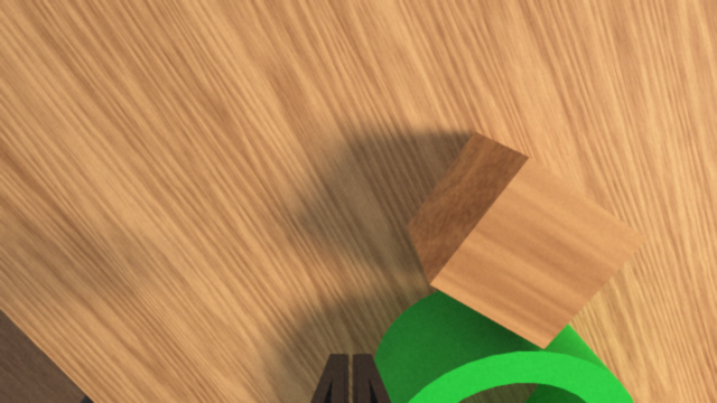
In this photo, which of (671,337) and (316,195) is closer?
(316,195)

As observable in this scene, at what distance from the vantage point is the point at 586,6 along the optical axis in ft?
0.481

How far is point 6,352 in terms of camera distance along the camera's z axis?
121.6 cm

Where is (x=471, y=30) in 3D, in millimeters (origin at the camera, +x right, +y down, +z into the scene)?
(43, -65, 148)

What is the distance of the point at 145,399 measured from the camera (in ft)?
0.654

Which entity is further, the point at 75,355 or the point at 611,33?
the point at 75,355

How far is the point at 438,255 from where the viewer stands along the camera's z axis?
131 mm

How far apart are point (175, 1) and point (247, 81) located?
3.6 centimetres

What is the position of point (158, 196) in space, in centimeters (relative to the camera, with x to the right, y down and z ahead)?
(-8.5, -0.2, 16.5)

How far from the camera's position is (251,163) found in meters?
0.162

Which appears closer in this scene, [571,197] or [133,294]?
[571,197]

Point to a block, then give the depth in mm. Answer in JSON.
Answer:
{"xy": [517, 241], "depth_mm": 122}

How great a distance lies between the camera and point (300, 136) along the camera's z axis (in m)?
0.159

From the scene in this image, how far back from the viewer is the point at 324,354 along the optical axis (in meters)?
0.194

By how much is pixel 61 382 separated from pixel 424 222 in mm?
1599

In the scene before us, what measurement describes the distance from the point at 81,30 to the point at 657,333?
29.2 centimetres

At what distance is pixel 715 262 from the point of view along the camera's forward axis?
0.607ft

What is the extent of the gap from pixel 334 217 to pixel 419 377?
0.073 metres
